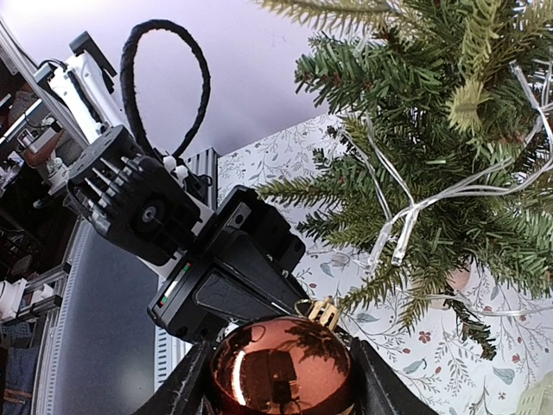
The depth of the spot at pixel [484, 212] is six inches.
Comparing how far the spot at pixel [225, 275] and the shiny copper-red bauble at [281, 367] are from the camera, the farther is the spot at pixel [225, 275].
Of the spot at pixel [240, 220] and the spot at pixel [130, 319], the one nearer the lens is the spot at pixel [240, 220].
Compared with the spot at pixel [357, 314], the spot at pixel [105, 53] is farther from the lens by seven inches.
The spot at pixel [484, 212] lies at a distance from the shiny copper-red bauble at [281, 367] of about seven inches.
